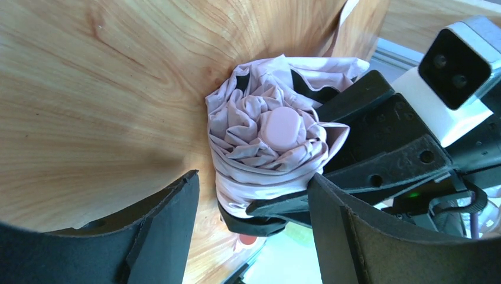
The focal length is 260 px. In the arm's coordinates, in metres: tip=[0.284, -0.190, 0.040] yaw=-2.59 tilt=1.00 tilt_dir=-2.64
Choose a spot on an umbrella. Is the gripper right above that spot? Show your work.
Umbrella: pixel (277, 139)
Spot straight below the gripper: (252, 174)
Offset right in the image ~ 0.010 m
Offset up in the image ~ 0.029 m
Image right, in the arm's axes = (cos(yaw), sin(yaw)) = (cos(-2.59), sin(-2.59)) = (-0.852, -0.524)
Image up, in the arm's axes = (-sin(yaw), cos(yaw)) = (0.524, -0.852)
Move = offset right * image right + offset up * image up = 0.010 * (-0.852, -0.524) + 0.029 * (0.524, -0.852) = (0.007, -0.030) m
Target = tip + move = (0.284, -0.190) + (0.007, -0.030) = (0.291, -0.220) m
Distance to move = sqrt(0.007**2 + (-0.030)**2) = 0.031 m
Lined up (within 0.02 m)? 0.031 >= 0.02, so no
